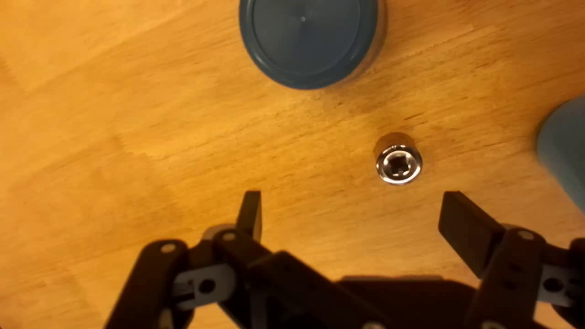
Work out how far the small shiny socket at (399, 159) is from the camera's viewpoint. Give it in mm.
The small shiny socket at (399, 159) sits about 199 mm away.

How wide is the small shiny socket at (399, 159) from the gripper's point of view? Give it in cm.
It measures about 2.5 cm.

